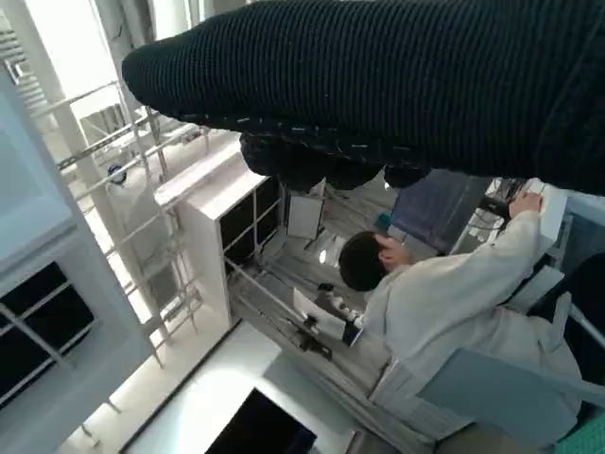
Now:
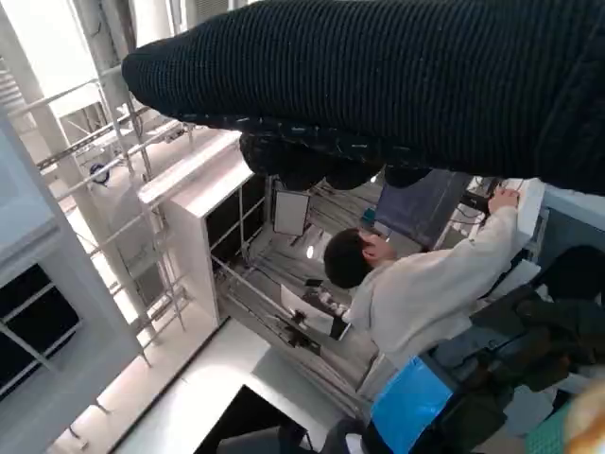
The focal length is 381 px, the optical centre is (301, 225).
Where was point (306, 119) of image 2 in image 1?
on the gripper
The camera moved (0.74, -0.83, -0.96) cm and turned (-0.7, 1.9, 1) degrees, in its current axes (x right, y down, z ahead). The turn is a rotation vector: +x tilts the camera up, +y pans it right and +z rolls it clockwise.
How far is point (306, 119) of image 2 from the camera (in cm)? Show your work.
Same point in image 1: it moves with the camera, so can't triangulate
Depth ≈ 7.0 cm
